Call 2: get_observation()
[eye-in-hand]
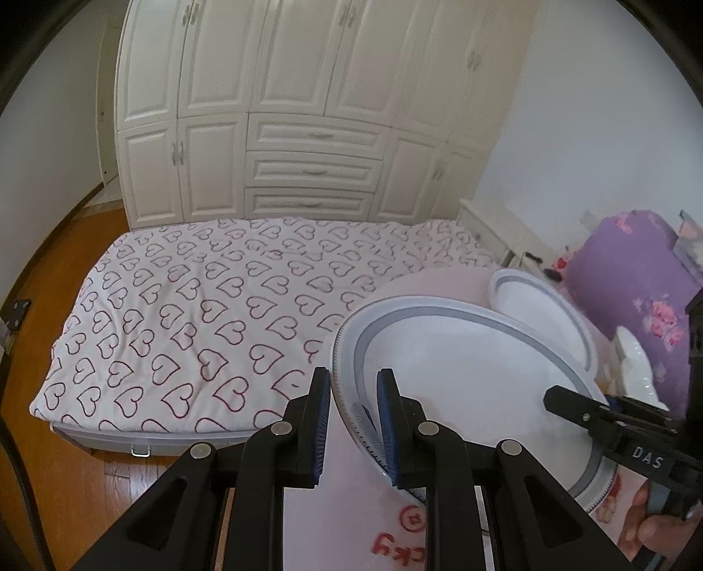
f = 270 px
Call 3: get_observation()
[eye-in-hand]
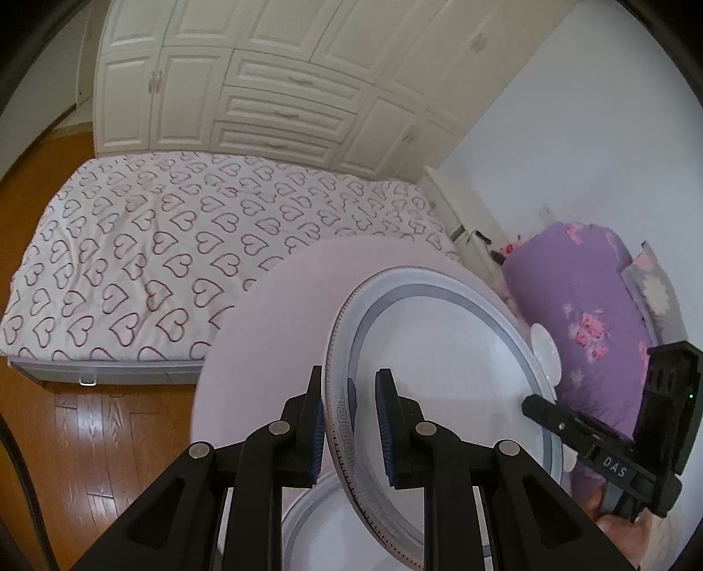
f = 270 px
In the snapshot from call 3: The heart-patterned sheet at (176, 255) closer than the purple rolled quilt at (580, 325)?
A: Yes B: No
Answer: B: No
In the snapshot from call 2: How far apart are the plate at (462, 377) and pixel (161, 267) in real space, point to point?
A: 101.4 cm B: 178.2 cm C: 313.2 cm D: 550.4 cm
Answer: A: 101.4 cm
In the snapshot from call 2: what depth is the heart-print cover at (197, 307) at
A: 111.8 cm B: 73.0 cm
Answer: B: 73.0 cm
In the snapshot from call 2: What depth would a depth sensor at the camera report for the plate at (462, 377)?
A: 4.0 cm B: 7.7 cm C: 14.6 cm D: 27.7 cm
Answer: C: 14.6 cm
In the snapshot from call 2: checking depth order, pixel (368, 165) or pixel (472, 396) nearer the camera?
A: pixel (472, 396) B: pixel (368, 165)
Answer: A: pixel (472, 396)
